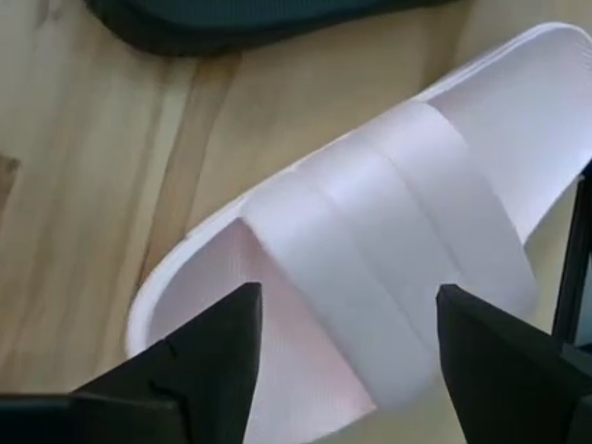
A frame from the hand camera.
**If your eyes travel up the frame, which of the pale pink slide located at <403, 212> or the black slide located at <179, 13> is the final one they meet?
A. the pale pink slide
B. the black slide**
B

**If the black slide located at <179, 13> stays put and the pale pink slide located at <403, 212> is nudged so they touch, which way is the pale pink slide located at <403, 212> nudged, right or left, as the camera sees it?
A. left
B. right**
A

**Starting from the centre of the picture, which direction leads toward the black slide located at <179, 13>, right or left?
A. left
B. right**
A

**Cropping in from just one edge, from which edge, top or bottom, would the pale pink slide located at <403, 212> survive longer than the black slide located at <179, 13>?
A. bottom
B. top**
B

